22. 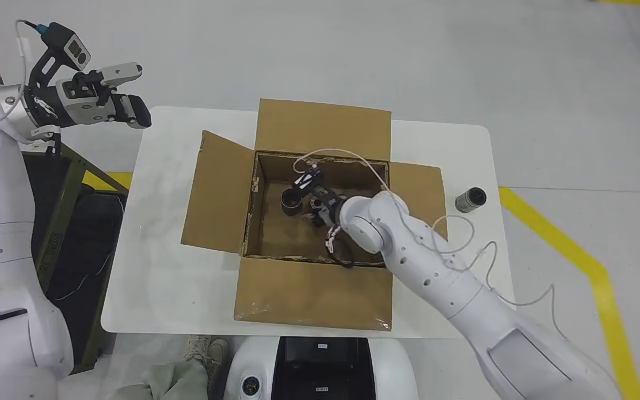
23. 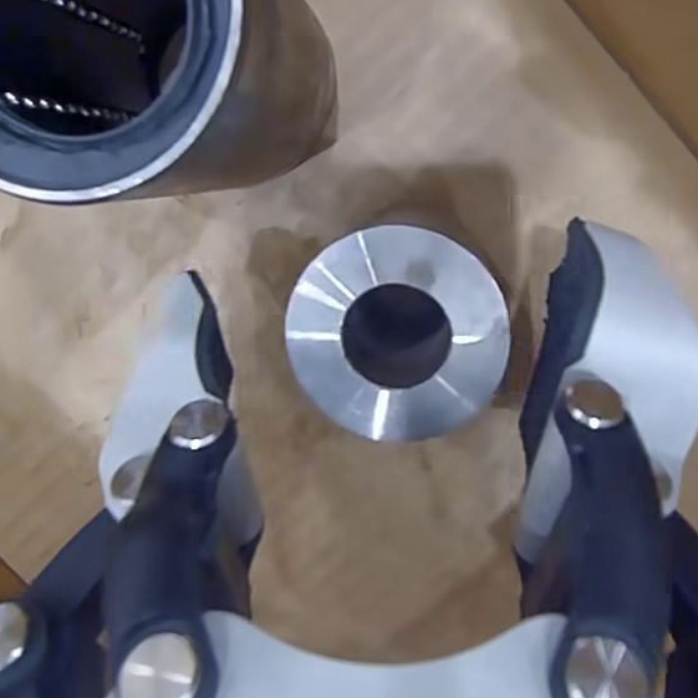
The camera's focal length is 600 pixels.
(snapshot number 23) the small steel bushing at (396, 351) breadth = 0.04m
